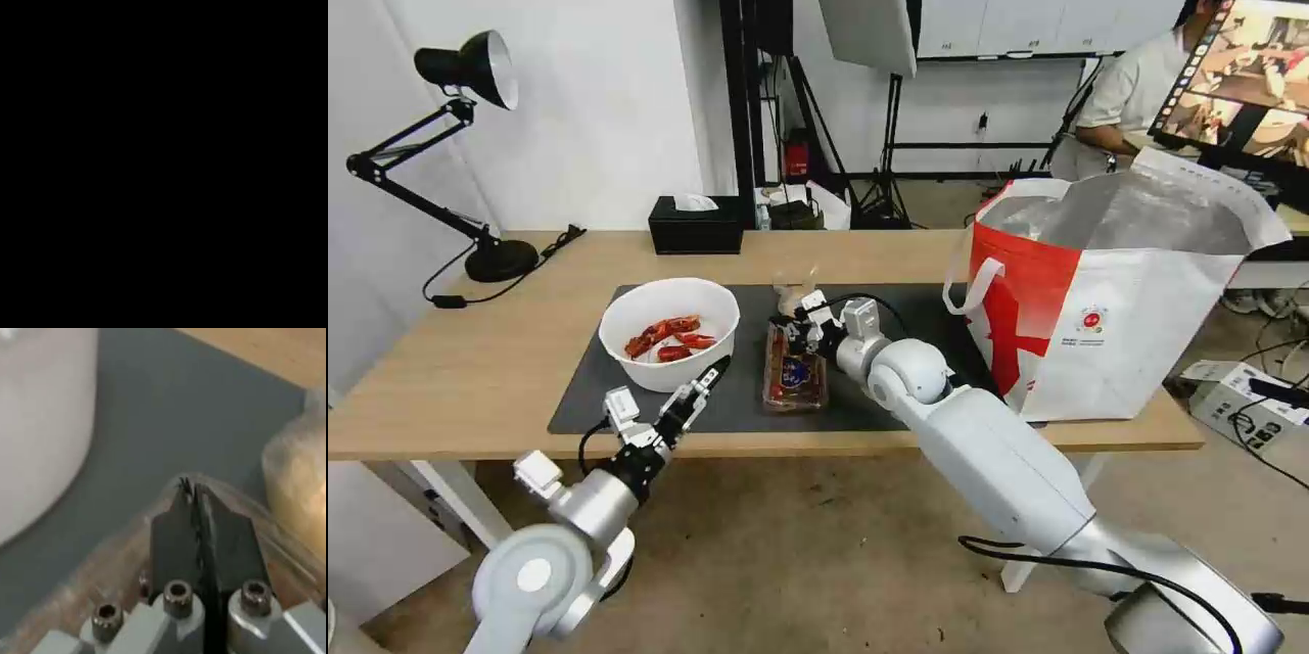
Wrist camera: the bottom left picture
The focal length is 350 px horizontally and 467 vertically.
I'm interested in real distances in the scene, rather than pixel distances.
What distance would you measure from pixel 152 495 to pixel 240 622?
13.2 centimetres

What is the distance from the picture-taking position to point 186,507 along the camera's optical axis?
0.13 m

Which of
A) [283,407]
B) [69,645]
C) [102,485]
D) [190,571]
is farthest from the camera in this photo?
[283,407]

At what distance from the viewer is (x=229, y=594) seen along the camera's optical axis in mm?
94

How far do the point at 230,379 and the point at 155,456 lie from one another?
0.10 m

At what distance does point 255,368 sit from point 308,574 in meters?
0.19

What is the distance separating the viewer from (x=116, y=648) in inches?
2.88

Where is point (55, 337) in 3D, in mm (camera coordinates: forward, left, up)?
(147, 45, 48)

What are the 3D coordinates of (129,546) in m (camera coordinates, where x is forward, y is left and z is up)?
(0.188, 0.018, -0.022)

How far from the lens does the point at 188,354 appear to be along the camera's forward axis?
325mm

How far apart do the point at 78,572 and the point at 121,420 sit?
10.7cm

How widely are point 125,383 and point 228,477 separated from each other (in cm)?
11.6

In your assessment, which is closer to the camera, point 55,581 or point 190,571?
point 190,571

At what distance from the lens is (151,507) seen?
0.20m

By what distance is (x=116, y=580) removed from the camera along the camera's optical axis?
0.569 ft

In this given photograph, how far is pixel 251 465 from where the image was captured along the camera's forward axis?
229 mm

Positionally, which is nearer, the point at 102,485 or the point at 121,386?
the point at 102,485

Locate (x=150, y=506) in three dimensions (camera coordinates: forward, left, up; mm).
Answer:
(206, 7, -7)

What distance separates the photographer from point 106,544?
0.19 metres

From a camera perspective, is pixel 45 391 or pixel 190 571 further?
pixel 45 391

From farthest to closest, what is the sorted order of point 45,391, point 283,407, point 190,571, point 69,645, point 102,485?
1. point 283,407
2. point 102,485
3. point 45,391
4. point 190,571
5. point 69,645

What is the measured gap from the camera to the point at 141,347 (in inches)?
13.01
